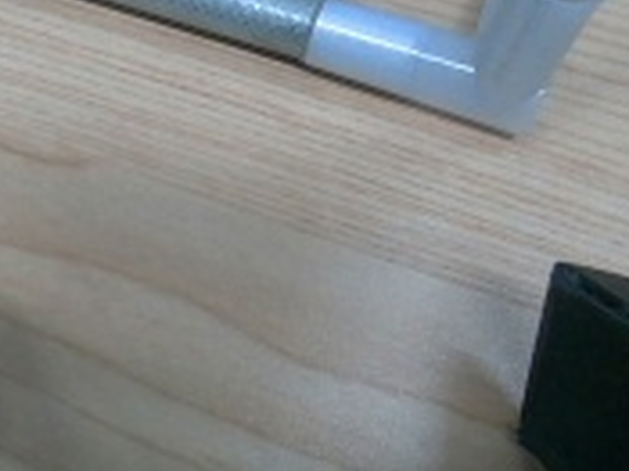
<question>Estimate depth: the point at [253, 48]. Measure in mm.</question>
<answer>Its depth is about 139 mm.</answer>
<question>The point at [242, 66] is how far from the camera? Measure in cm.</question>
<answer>That's 13.6 cm.</answer>
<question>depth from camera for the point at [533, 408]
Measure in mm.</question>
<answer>It's roughly 107 mm from the lens.</answer>
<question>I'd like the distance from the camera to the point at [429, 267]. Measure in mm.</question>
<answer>Around 123 mm.</answer>
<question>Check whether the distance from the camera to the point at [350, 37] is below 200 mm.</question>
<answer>yes</answer>
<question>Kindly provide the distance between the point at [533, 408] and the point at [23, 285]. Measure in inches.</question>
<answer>They're about 2.8 in apart.</answer>
